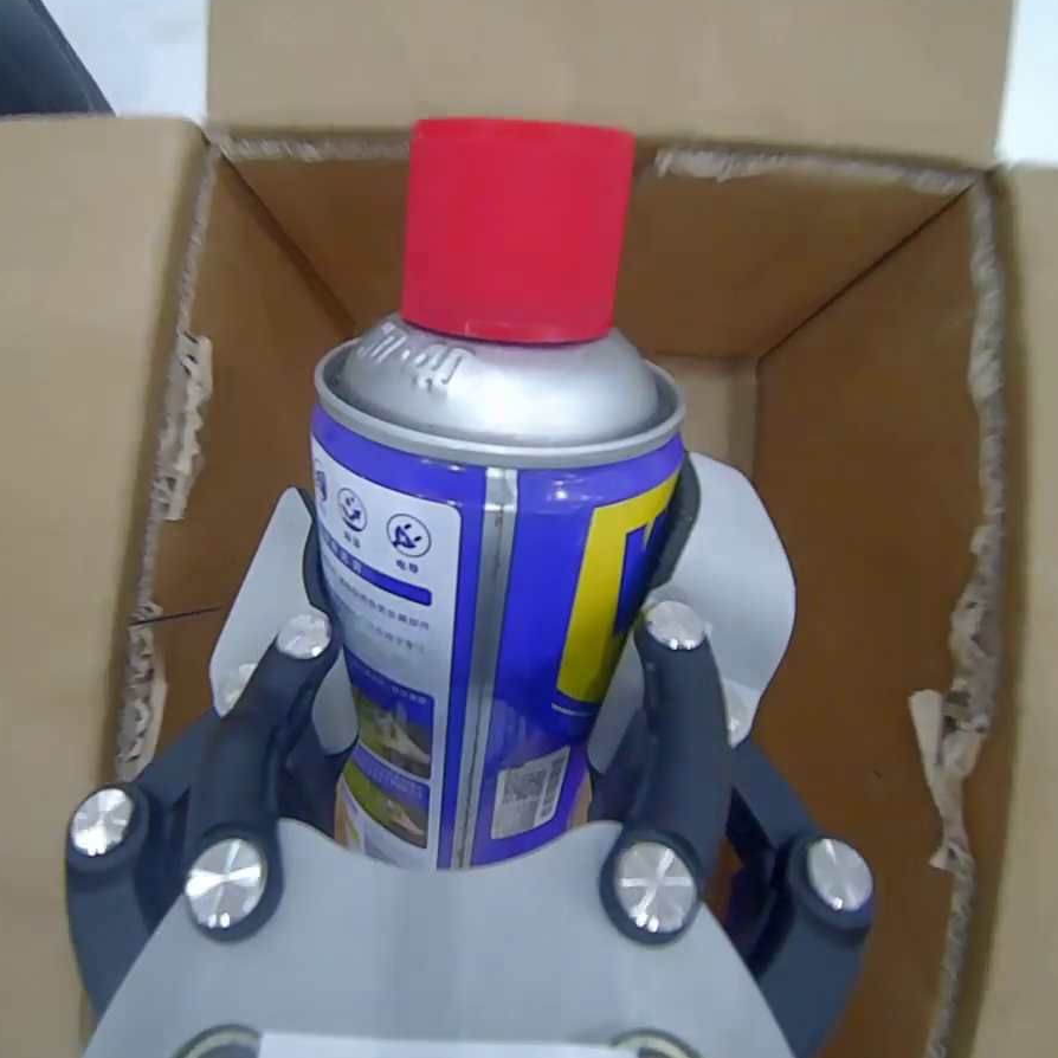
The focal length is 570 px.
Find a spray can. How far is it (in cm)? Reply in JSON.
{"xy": [486, 604], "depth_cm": 8.5}
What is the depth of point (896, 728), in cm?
15.9
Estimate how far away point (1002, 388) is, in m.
0.133
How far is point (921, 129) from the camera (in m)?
0.140
